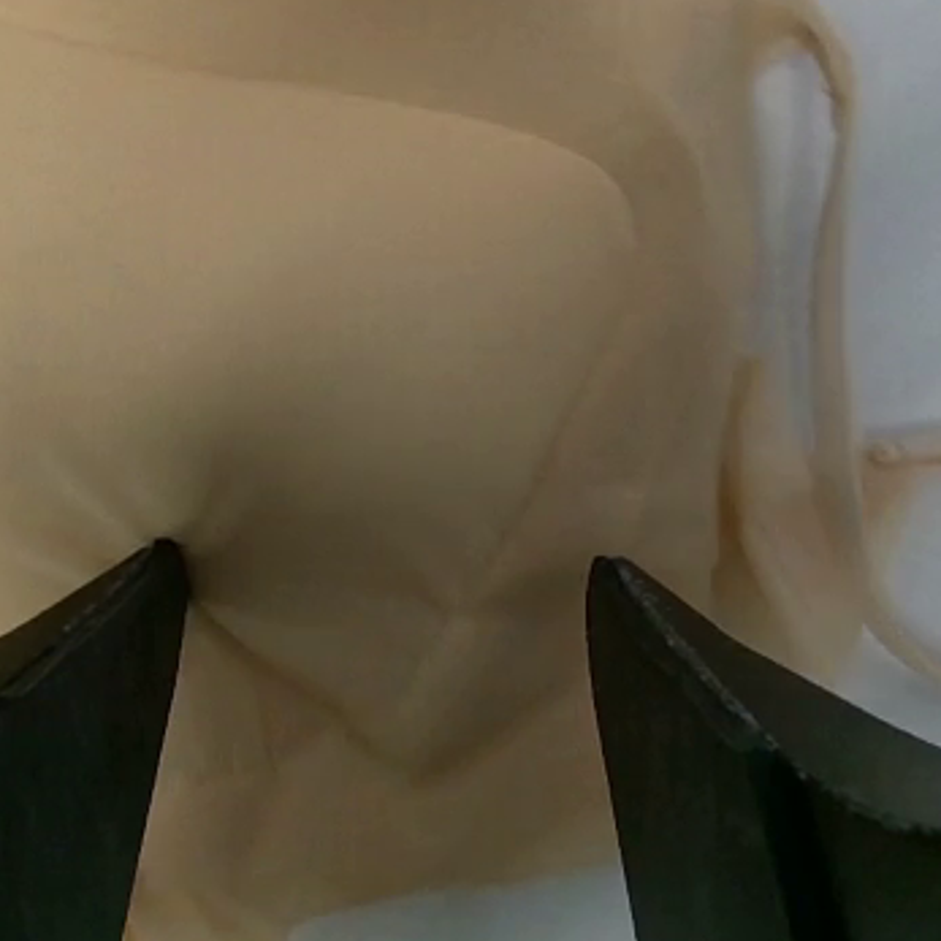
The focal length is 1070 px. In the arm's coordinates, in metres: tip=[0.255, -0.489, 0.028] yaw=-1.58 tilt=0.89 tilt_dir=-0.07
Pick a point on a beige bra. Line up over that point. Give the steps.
Beige bra: at (107, 180)
Spot straight below the gripper: (382, 572)
Offset right in the image ≈ -0.037 m
Offset up in the image ≈ 0.053 m
Image right, in the arm's axes = (cos(yaw), sin(yaw)) = (cos(-1.58), sin(-1.58)) = (-0.009, -1.000)
Image up, in the arm's axes = (-sin(yaw), cos(yaw)) = (1.000, -0.009)
Move = offset right × image right + offset up × image up = -0.037 × (-0.009, -1.000) + 0.053 × (1.000, -0.009) = (0.053, 0.037) m
Target = tip + move = (0.255, -0.489) + (0.053, 0.037) = (0.308, -0.452) m
Length of the move = √(0.053² + 0.037²) = 0.065 m
Lined up already (within 0.02 m)? 0.065 ≥ 0.02, so no
